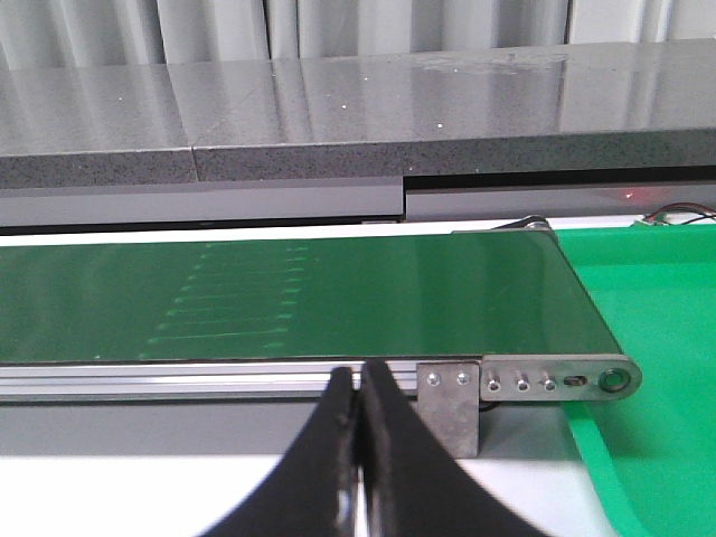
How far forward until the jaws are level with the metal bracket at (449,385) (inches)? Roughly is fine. Measured along the approach axis, the fingertips are short of the metal bracket at (449,385) by 6 inches.
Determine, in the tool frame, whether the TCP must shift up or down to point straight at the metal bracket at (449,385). In the gripper's own frame, the vertical direction toward the metal bracket at (449,385) is down.
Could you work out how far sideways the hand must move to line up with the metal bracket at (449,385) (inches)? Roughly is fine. The off-center distance of the metal bracket at (449,385) from the gripper centerline is 2 inches right.
